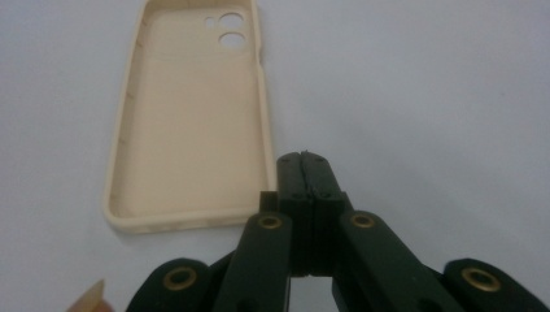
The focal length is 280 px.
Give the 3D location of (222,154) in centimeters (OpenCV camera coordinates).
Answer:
(-2.9, -0.1, 15.5)

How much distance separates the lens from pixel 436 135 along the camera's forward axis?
15.9 cm

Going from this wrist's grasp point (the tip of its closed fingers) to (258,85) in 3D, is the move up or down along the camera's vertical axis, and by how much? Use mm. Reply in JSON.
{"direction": "up", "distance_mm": 50}

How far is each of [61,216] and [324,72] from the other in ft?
0.55

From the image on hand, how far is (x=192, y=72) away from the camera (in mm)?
182

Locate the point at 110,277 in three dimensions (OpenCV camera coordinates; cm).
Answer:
(-7.4, 5.5, 12.6)

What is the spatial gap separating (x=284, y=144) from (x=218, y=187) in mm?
43

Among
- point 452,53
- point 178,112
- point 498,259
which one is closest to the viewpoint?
point 498,259

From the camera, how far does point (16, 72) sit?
0.18 metres

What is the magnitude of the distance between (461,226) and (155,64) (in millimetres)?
199

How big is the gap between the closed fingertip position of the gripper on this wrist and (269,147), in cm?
4.3

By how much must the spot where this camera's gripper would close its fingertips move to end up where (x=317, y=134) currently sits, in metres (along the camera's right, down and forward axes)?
(0.015, -0.018, 0.048)

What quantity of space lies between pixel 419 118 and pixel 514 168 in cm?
5.3

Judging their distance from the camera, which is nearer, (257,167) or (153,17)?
(257,167)

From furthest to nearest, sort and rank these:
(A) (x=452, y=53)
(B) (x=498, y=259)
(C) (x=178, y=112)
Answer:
1. (A) (x=452, y=53)
2. (C) (x=178, y=112)
3. (B) (x=498, y=259)

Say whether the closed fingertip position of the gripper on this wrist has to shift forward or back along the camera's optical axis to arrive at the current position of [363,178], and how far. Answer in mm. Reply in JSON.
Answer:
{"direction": "forward", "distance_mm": 35}

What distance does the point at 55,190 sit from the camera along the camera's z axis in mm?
145

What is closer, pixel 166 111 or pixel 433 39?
pixel 166 111

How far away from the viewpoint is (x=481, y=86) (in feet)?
0.58

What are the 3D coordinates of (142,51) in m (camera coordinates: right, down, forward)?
(-0.090, -0.071, 0.191)

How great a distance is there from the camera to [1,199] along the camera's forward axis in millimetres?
143

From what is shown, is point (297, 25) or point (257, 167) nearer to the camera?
point (257, 167)

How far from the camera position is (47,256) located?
130 mm

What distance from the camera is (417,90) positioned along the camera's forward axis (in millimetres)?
175

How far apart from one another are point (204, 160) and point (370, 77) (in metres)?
0.12

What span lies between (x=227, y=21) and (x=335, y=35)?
3.10 inches

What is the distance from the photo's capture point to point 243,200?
142 mm
